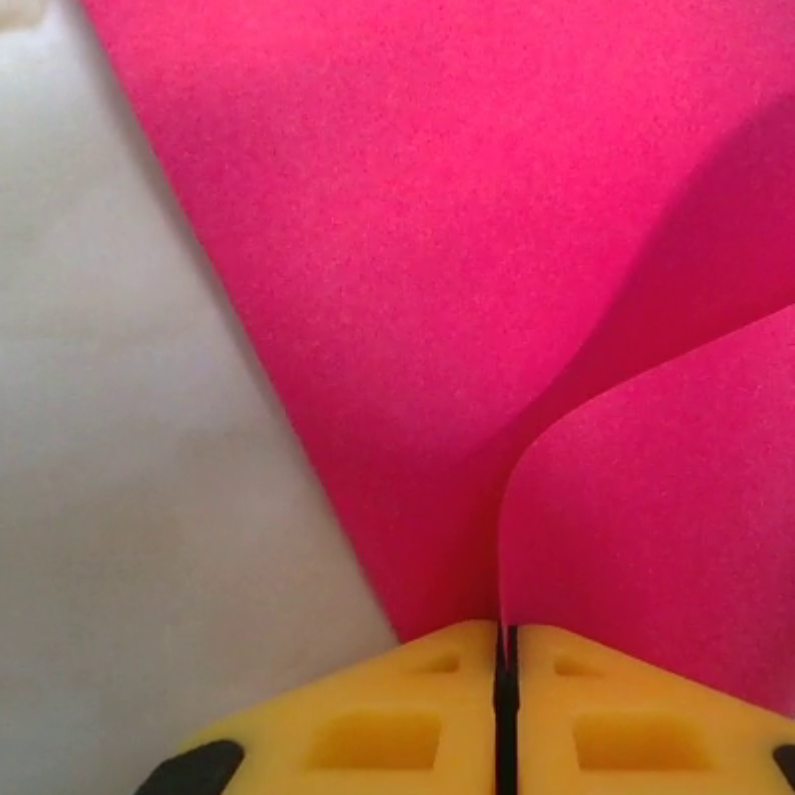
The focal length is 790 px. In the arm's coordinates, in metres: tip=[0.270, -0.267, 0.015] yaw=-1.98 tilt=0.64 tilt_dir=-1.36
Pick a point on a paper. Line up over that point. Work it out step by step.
Paper: pixel (576, 190)
Spot straight below the gripper: (498, 655)
Error right in the picture ≈ 0.009 m
Error up in the picture ≈ 0.055 m
Picture right, in the arm's axes = (cos(yaw), sin(yaw)) = (cos(-1.98), sin(-1.98)) = (-0.398, -0.917)
Picture up, in the arm's axes = (-sin(yaw), cos(yaw)) = (0.917, -0.398)
Move = error right * picture right + error up * picture up = 0.009 * (-0.398, -0.917) + 0.055 * (0.917, -0.398) = (0.047, -0.030) m
Target = tip + move = (0.270, -0.267) + (0.047, -0.030) = (0.317, -0.297) m
Distance to move = sqrt(0.047^2 + (-0.030)^2) = 0.056 m
Lined up already (within 0.02 m)? 0.056 >= 0.02, so no
